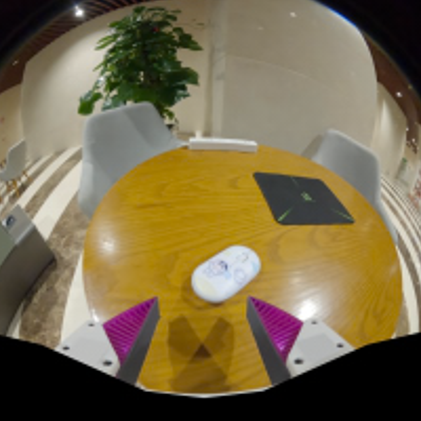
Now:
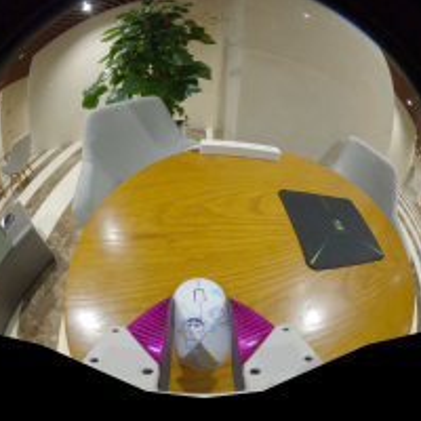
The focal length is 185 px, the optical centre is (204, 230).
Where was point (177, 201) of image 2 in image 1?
[172, 182]
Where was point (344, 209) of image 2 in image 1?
[313, 185]
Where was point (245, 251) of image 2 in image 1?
[225, 212]
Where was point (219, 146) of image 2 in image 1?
[206, 142]
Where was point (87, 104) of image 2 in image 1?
[83, 110]
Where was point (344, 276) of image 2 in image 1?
[310, 231]
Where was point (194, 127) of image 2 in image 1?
[184, 130]
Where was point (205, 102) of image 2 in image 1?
[193, 106]
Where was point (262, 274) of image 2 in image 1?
[238, 226]
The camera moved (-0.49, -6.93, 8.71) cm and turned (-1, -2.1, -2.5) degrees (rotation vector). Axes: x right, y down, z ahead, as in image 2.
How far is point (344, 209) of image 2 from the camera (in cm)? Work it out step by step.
Same point in image 1: (313, 185)
Lens distortion: too large to triangulate
Estimated depth ~ 34.9 cm
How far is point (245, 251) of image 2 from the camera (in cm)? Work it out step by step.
Same point in image 1: (225, 212)
Lens distortion: small
Corrected for the turn = (225, 212) rotated by (1, 2.1, 2.5) degrees = (233, 210)
Shift in y = 210 - 251 = -41 px
Pixels from centre = 210 - 230 = -20 px
Depth = (focal length * move down - pixels from centre * move ahead) / shift = (185 * (-6.93) - (-20) * 8.71) / (-41) = (-1282.05 - (-174.2)) / (-41) = -1107.85 / (-41) = 27.0 cm
